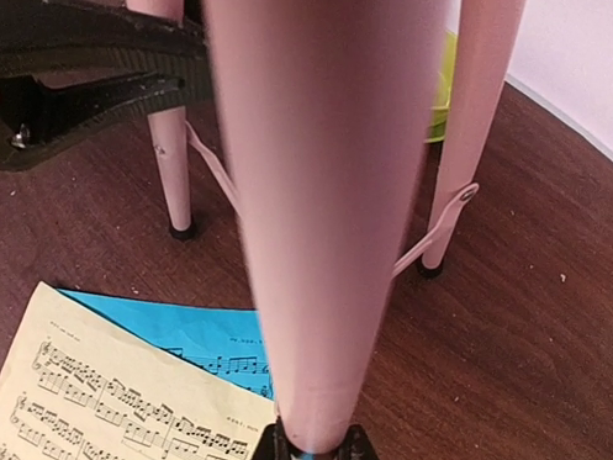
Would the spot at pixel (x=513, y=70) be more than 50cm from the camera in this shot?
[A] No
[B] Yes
[A]
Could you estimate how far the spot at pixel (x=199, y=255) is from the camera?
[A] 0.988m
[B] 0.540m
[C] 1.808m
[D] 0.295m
[D]
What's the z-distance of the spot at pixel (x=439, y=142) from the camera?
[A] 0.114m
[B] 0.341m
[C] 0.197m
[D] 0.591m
[B]
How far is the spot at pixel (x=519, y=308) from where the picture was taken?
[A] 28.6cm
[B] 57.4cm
[A]
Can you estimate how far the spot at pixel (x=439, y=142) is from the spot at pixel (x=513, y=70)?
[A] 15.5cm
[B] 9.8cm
[A]
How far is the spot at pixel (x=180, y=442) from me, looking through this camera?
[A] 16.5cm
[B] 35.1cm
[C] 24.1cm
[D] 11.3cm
[C]
